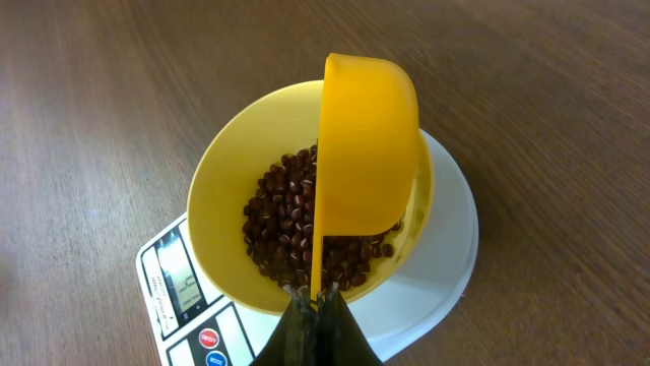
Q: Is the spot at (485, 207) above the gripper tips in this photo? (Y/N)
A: Y.
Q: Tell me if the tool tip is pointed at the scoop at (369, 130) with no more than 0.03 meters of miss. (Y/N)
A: N.
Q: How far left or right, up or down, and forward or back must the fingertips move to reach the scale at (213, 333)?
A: 0.066 meters left, then 0.096 meters down, then 0.071 meters forward.
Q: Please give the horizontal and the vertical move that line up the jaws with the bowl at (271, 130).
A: 0.031 meters left, then 0.018 meters up.
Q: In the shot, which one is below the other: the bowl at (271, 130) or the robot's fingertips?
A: The robot's fingertips.
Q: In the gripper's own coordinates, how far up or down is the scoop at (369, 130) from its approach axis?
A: 0.041 meters up.
